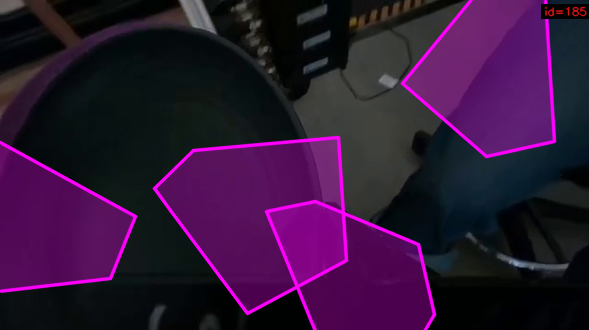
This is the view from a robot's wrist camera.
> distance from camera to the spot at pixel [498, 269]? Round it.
89 cm
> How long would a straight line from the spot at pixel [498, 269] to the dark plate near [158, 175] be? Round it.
105 cm
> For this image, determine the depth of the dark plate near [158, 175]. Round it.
14 cm
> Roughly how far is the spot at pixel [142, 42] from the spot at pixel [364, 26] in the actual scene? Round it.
153 cm
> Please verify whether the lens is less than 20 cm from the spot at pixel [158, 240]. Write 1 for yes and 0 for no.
1
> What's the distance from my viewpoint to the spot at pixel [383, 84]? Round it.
127 cm
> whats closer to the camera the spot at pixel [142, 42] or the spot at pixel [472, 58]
the spot at pixel [142, 42]
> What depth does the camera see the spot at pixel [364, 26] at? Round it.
146 cm
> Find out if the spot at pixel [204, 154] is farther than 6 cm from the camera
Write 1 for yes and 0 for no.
1
